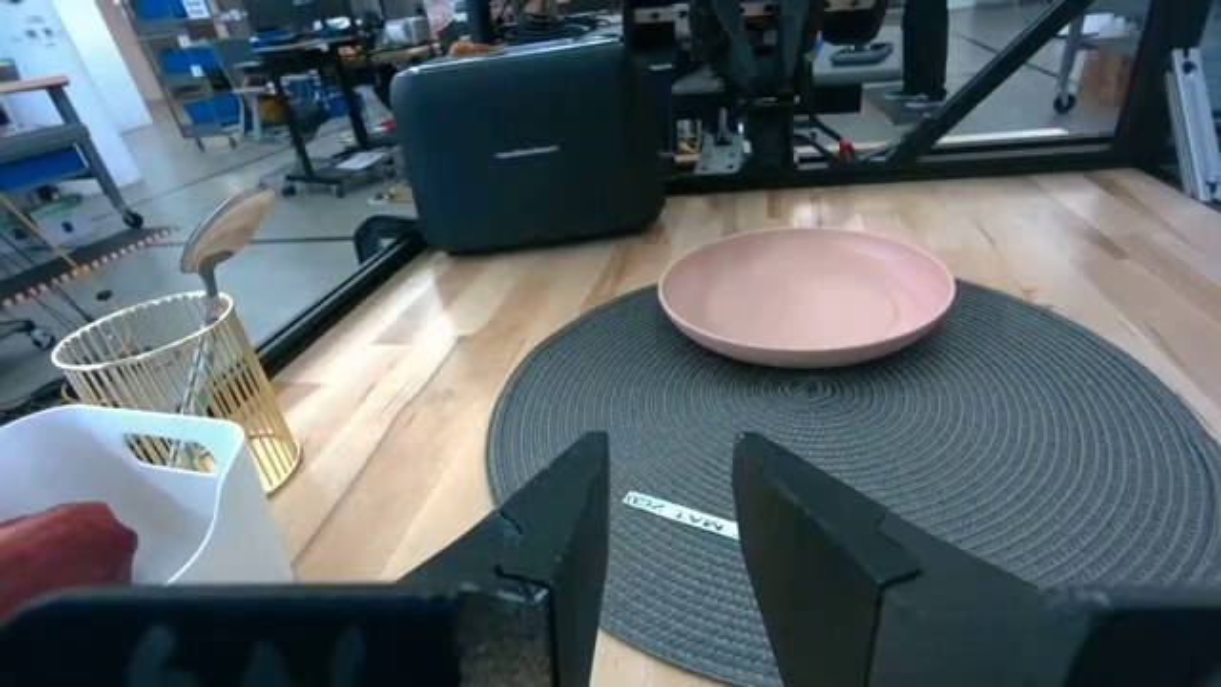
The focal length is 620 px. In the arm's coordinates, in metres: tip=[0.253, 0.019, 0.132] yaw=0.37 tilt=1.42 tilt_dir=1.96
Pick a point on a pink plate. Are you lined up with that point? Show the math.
Pink plate: pixel (786, 296)
Where the gripper would land if it went straight down: below the picture
Offset right in the picture ≈ 0.100 m
Offset up in the picture ≈ 0.329 m
Picture right, in the arm's axes = (cos(yaw), sin(yaw)) = (cos(0.37), sin(0.37)) = (0.932, 0.362)
Picture up, in the arm's axes = (-sin(yaw), cos(yaw)) = (-0.362, 0.932)
Move = offset right × picture right + offset up × picture up = 0.100 × (0.932, 0.362) + 0.329 × (-0.362, 0.932) = (-0.026, 0.343) m
New position = tip + move = (0.253, 0.019) + (-0.026, 0.343) = (0.227, 0.362) m
Length of the move = √((-0.026)² + 0.343²) = 0.344 m
Lined up (within 0.02 m)? 0.344 ≥ 0.02, so no
